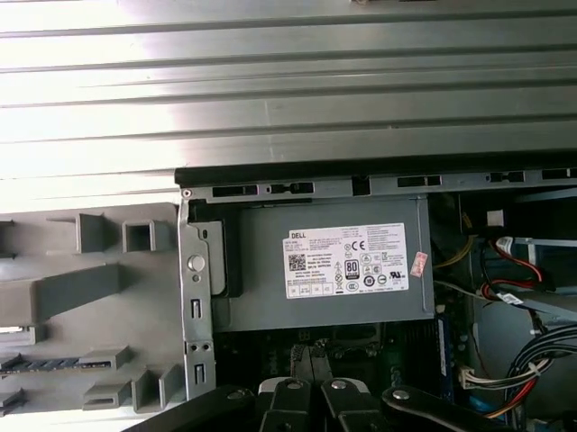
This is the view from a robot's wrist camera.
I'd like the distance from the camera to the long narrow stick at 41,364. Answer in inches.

14.0 in

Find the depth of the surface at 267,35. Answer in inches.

15.3 in

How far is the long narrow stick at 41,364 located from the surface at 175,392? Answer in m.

0.139 m

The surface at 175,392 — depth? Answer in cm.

35.8 cm

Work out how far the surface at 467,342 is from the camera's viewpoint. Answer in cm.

36.8 cm

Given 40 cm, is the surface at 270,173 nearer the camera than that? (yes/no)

yes

